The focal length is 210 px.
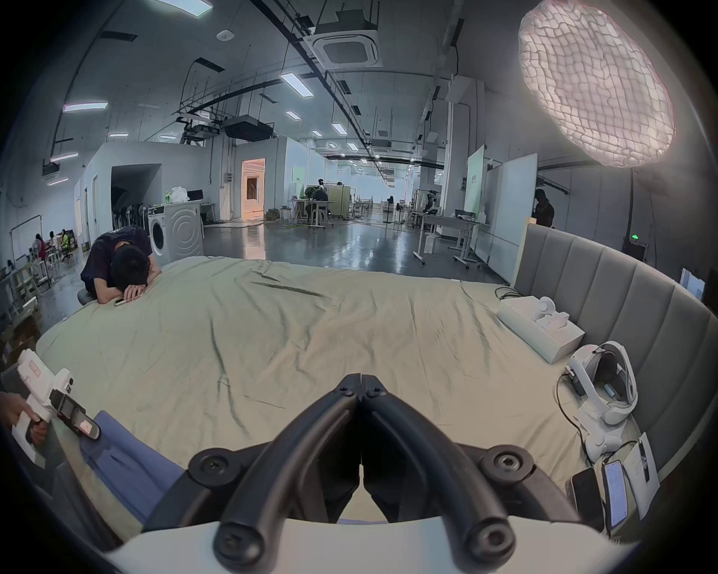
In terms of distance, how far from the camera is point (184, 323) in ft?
1.560

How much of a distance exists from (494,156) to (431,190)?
2.404m

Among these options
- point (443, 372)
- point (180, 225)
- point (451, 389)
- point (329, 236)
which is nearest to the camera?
point (451, 389)

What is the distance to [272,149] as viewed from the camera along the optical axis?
6.020 meters

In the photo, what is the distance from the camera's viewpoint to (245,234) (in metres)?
4.626

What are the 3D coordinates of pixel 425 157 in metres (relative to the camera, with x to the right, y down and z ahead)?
(2.297, -4.448, 6.234)

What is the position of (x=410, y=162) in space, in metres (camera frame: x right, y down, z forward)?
(1.737, -4.198, 6.272)

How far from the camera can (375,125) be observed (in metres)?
6.175

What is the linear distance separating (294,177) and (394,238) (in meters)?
4.508

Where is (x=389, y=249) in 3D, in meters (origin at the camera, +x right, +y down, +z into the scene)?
(0.568, -0.688, 3.838)

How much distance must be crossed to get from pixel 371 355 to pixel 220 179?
814.3 centimetres

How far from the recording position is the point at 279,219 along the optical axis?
652.1 centimetres

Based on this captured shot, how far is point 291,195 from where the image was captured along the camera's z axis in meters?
6.703

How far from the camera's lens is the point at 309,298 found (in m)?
0.698

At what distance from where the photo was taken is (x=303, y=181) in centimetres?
691.1

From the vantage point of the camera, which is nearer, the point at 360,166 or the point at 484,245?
the point at 484,245

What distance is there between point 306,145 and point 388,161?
10.152 feet

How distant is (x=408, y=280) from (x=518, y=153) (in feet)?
22.683

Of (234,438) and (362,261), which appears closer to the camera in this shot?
(234,438)

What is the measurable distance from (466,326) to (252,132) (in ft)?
25.941

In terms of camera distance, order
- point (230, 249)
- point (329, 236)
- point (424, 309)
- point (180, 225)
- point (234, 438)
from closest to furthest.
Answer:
point (234, 438)
point (424, 309)
point (180, 225)
point (230, 249)
point (329, 236)

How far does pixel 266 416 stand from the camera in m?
0.290

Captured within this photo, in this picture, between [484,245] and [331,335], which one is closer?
[331,335]
